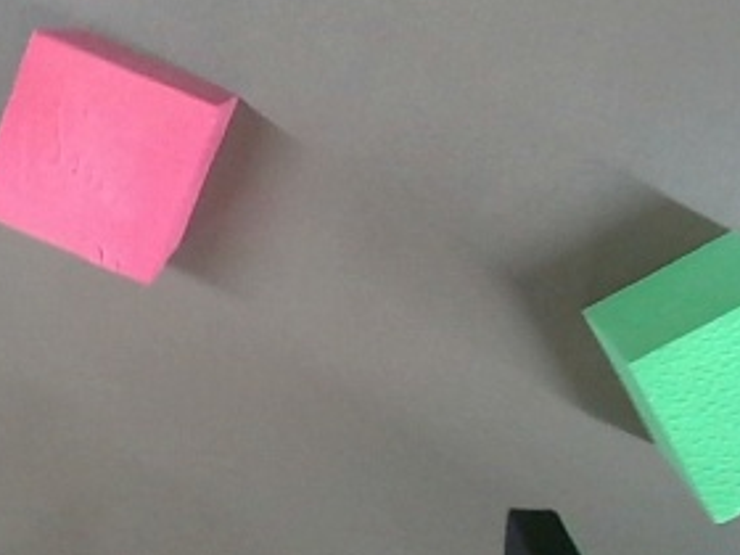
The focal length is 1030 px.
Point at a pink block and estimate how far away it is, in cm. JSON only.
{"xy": [109, 136], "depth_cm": 31.3}
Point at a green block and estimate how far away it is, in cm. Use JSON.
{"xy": [738, 366], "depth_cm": 30.7}
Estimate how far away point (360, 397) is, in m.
0.381
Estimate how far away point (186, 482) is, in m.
0.391
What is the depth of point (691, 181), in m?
0.361
